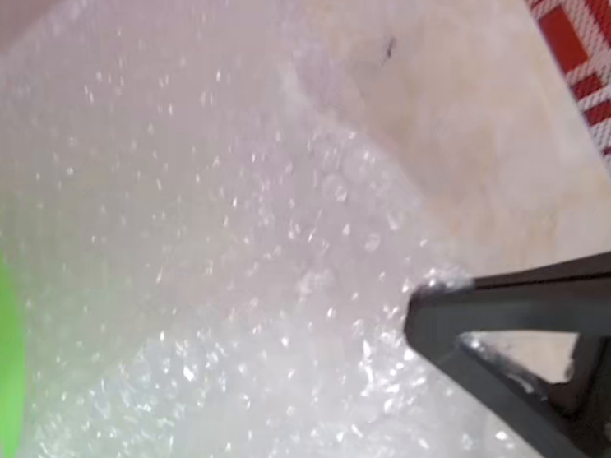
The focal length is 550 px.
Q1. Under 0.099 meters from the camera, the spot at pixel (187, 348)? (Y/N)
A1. N

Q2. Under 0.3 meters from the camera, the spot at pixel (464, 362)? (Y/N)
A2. Y

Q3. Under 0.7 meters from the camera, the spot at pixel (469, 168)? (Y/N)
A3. Y

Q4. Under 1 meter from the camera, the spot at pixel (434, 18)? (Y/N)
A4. Y

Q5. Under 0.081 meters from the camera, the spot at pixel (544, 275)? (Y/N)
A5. N

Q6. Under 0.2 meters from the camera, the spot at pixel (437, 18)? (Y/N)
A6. N

